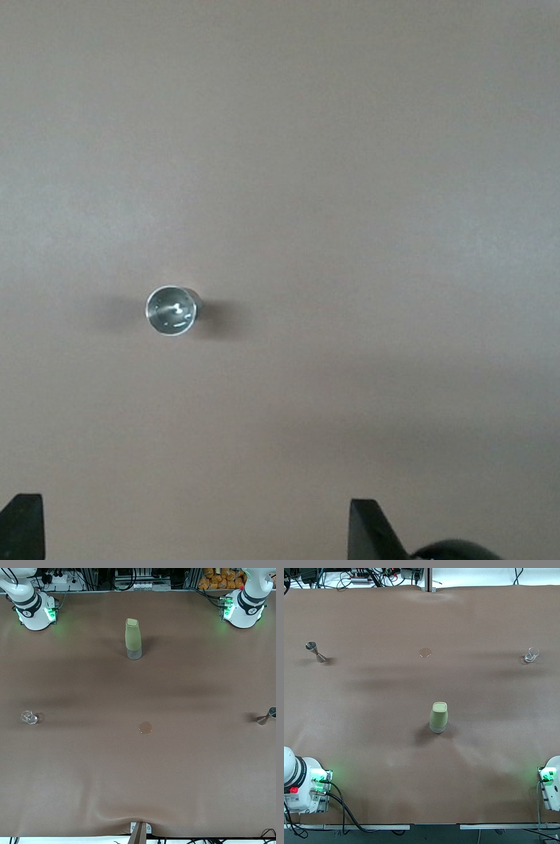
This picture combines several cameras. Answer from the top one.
Planning a pinch grasp: is the metal cup located at (174,312) narrower than the 10 cm finger gap? Return a boolean. true
How far back from the lens is the metal cup located at (174,312)? Measure in cm. Roughly is fine. Tell me briefly. Maybe 56 cm.
